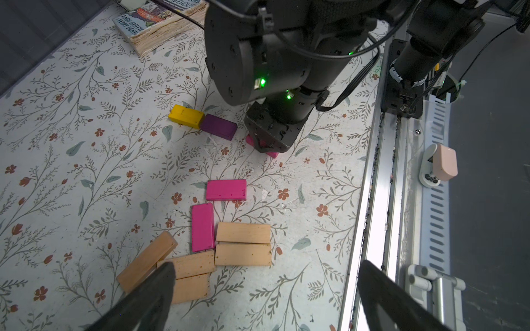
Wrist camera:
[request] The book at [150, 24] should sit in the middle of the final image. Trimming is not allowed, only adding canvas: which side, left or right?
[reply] left
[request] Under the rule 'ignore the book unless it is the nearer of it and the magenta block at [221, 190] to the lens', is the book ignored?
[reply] yes
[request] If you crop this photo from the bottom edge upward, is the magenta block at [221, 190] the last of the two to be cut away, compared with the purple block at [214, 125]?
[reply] no
